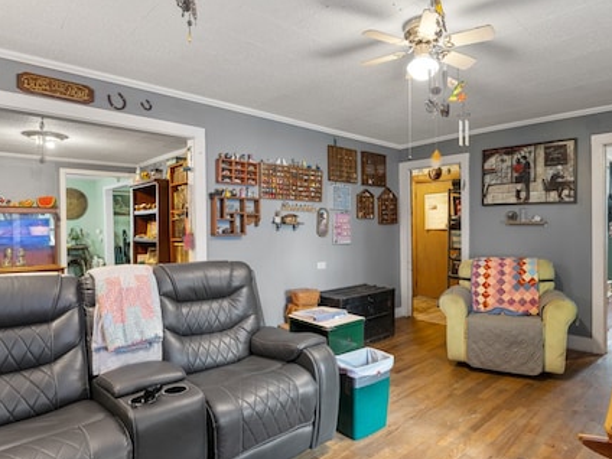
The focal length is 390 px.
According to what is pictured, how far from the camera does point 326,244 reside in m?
4.68

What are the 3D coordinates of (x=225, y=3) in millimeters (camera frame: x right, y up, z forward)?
(-401, 1166, 2146)

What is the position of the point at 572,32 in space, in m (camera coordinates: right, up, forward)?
(1.59, 1.17, 2.25)

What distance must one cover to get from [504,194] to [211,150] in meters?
3.21

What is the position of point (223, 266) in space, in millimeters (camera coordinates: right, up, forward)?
(-531, -248, 2658)

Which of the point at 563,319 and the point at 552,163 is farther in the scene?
the point at 552,163

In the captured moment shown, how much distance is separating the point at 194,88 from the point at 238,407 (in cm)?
266

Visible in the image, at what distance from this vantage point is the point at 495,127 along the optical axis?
4420 millimetres

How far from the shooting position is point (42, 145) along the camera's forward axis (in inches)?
210

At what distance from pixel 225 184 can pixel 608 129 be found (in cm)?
376

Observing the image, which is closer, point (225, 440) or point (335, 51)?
point (225, 440)

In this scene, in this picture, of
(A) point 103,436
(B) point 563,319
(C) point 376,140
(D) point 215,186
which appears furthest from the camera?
(C) point 376,140

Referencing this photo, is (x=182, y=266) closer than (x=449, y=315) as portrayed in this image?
Yes

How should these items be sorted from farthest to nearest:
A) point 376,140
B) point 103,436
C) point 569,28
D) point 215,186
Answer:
point 376,140
point 215,186
point 569,28
point 103,436

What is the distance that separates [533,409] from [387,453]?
121 cm

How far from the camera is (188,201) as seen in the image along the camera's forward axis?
12.4ft

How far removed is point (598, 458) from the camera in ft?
6.47

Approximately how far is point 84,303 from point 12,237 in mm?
4177

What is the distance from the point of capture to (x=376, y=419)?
2.40 meters

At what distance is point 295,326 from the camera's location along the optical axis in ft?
9.72

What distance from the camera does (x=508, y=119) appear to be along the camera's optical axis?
4.12m

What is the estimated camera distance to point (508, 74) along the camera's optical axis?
2.92 meters

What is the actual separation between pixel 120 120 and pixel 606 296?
480 centimetres
